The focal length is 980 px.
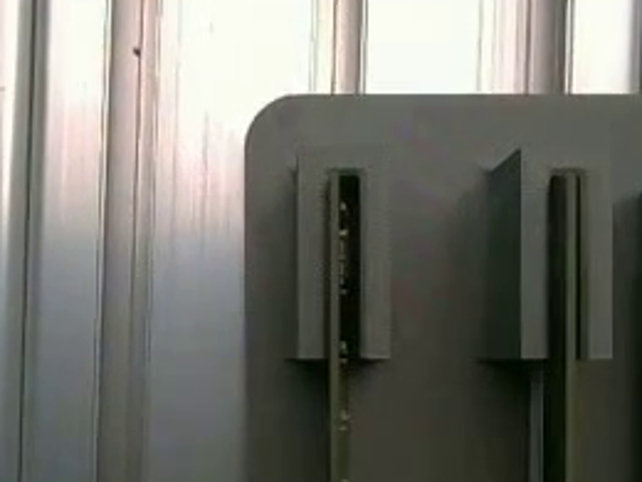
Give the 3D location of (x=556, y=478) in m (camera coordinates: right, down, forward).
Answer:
(0.039, 0.039, 0.160)

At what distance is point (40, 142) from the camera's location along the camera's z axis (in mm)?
190

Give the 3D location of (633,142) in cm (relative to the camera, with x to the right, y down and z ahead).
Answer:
(5.8, -1.8, 18.8)

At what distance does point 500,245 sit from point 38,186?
3.47 inches

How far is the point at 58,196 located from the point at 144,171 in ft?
0.057

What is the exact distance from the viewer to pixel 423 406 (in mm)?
180

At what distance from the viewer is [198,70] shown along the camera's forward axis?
0.193m

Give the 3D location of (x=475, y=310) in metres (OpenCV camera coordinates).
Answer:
(0.028, 0.013, 0.183)

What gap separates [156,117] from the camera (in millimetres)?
191

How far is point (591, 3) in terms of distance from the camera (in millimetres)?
199

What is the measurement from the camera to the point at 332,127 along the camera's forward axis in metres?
0.187

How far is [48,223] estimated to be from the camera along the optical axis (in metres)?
0.188

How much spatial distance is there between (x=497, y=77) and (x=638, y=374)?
6.2 centimetres

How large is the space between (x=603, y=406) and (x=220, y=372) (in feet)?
0.235

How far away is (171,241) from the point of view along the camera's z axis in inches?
7.37

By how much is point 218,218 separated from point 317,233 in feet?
0.107

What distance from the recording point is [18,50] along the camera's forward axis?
0.192 metres

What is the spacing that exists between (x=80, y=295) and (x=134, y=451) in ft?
0.105
